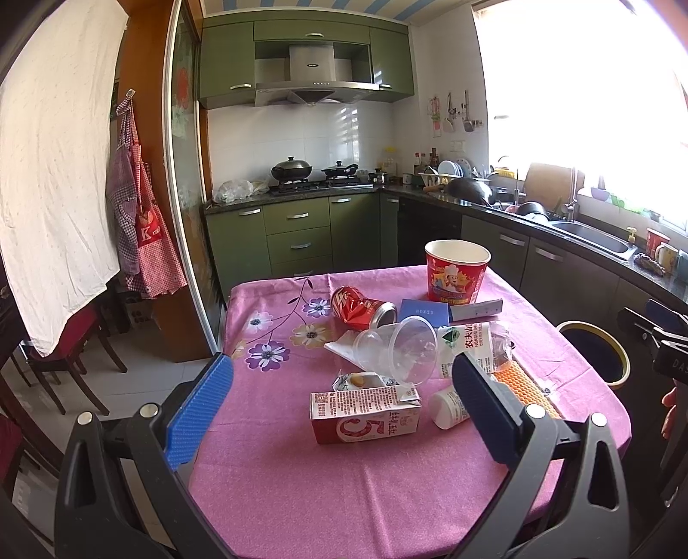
1. Taking the red-and-white milk carton at [366, 415] as the reference, how far behind it is the spot at pixel [328, 211] in depth?
a: 233.6 centimeters
b: 160.4 centimeters
c: 495.7 centimeters
d: 340.3 centimeters
b
2. the depth at the crushed red can at [361, 308]?
a: 78.4 centimeters
b: 41.4 centimeters
b
3. Need the farther of the pink flowered tablecloth at [267, 473] and the small white pill bottle at [445, 406] from the camera.
a: the pink flowered tablecloth
b: the small white pill bottle
b
4. please estimate depth for the spot at pixel [250, 377]
a: 35.3 centimeters
b: 127.5 centimeters
c: 67.1 centimeters
a
5. How far is the spot at pixel [429, 492] from me, looking through this camera?
a: 10.3 centimeters
b: 18.7 centimeters
c: 5.7 centimeters
d: 34.1 centimeters
b
